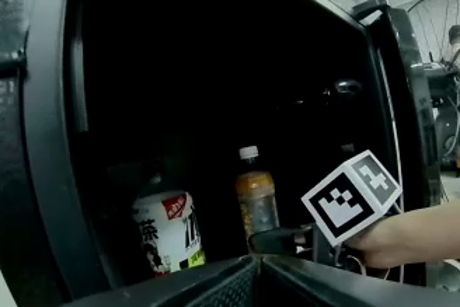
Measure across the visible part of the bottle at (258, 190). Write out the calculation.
Real size ≈ 5.8 cm
Edge pixels: (237, 194), (274, 187)
Apparent size = √((274 - 237)² + (194 - 187)²) = 38 px
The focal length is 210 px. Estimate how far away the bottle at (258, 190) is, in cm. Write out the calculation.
Depth = focal length × real size / apparent size = 210 × 5.8 / 38 = 32.1 cm
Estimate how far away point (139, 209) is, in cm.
22.8
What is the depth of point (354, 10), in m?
0.232
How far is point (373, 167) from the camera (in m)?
0.231
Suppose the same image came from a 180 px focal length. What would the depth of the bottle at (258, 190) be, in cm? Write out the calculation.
Depth = focal length × real size / apparent size = 180 × 5.8 / 38 = 27.5 cm
